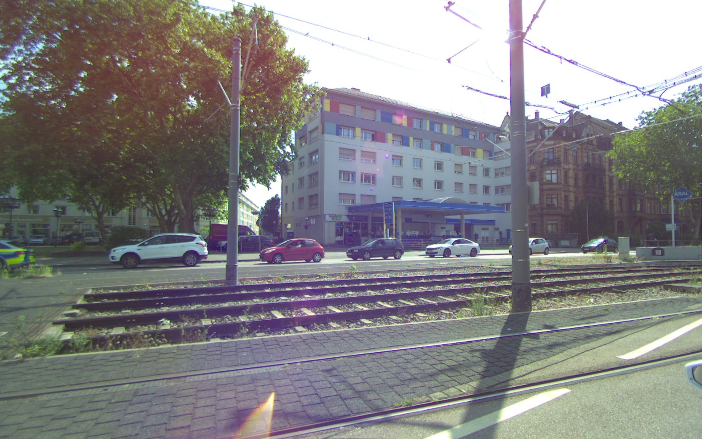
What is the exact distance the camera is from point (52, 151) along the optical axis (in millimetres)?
26897

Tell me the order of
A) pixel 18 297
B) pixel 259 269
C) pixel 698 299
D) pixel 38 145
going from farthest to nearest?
pixel 38 145, pixel 259 269, pixel 698 299, pixel 18 297

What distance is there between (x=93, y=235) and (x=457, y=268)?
5668 centimetres

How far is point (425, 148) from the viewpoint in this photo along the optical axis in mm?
53189

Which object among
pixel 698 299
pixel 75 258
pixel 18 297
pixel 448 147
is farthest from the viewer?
pixel 448 147

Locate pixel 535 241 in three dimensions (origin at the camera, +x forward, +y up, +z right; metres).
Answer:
(32.33, -1.68, 16.35)

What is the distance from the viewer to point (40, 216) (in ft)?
209

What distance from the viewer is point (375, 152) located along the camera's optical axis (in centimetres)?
4877

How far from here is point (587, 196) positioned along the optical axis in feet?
162

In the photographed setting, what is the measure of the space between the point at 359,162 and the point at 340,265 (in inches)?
1306

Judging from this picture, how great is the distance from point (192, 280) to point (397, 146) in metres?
42.9

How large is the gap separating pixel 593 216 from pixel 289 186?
144 feet

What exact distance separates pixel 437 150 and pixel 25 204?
2783 inches

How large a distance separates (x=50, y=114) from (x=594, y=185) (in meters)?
66.8

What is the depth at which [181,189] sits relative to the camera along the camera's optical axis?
29.5 meters

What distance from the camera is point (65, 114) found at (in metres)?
24.0

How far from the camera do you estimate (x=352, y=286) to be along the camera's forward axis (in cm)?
1040

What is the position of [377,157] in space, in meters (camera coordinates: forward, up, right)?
(48.87, 8.37, 3.21)

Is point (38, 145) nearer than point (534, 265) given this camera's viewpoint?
No

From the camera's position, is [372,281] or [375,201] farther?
[375,201]

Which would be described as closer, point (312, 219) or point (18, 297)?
point (18, 297)

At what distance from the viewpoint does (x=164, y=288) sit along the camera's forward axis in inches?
370

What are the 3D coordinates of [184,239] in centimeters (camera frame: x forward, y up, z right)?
(1858, -84, -873)
